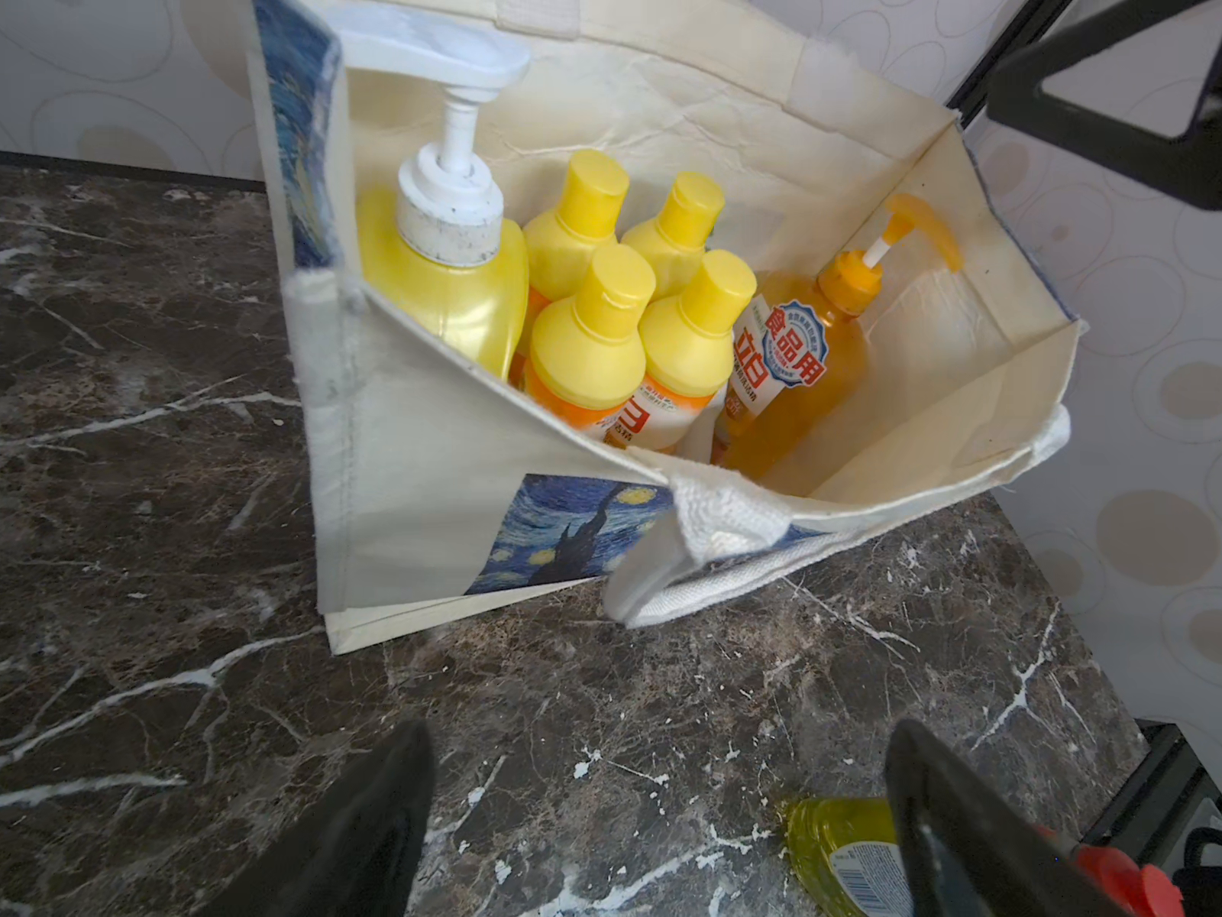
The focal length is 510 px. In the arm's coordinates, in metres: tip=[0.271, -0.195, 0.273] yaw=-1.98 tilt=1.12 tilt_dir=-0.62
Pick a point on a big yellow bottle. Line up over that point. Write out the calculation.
Big yellow bottle: at (688, 322)
Spot straight below the gripper: (479, 811)
Error right in the picture ≈ 0.036 m
Error up in the picture ≈ 0.173 m
Picture right, in the arm's axes = (cos(yaw), sin(yaw)) = (cos(-1.98), sin(-1.98)) = (-0.398, -0.917)
Picture up, in the arm's axes = (-sin(yaw), cos(yaw)) = (0.917, -0.398)
Move = error right · picture right + error up · picture up = 0.036 · (-0.398, -0.917) + 0.173 · (0.917, -0.398) = (0.144, -0.102) m
New position = tip + move = (0.271, -0.195) + (0.144, -0.102) = (0.415, -0.297) m
Length of the move = √(0.144² + (-0.102)²) = 0.176 m
Lined up before the move (within 0.02 m)? 0.176 ≥ 0.02, so no
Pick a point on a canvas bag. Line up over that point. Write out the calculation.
Canvas bag: at (474, 507)
Spot straight below the gripper: (479, 811)
Error right in the picture ≈ -0.040 m
Error up in the picture ≈ 0.064 m
Picture right, in the arm's axes = (cos(yaw), sin(yaw)) = (cos(-1.98), sin(-1.98)) = (-0.398, -0.917)
Picture up, in the arm's axes = (-sin(yaw), cos(yaw)) = (0.917, -0.398)
Move = error right · picture right + error up · picture up = -0.040 · (-0.398, -0.917) + 0.064 · (0.917, -0.398) = (0.075, 0.011) m
New position = tip + move = (0.271, -0.195) + (0.075, 0.011) = (0.346, -0.184) m
Length of the move = √(0.075² + 0.011²) = 0.076 m
Lined up before the move (within 0.02 m)? 0.076 ≥ 0.02, so no
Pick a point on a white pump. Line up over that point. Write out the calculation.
White pump: at (398, 40)
Spot straight below the gripper: (479, 811)
Error right in the picture ≈ -0.082 m
Error up in the picture ≈ 0.144 m
Picture right, in the arm's axes = (cos(yaw), sin(yaw)) = (cos(-1.98), sin(-1.98)) = (-0.398, -0.917)
Picture up, in the arm's axes = (-sin(yaw), cos(yaw)) = (0.917, -0.398)
Move = error right · picture right + error up · picture up = -0.082 · (-0.398, -0.917) + 0.144 · (0.917, -0.398) = (0.165, 0.018) m
New position = tip + move = (0.271, -0.195) + (0.165, 0.018) = (0.436, -0.177) m
Length of the move = √(0.165² + 0.018²) = 0.166 m
Lined up before the move (within 0.02 m)? 0.166 ≥ 0.02, so no
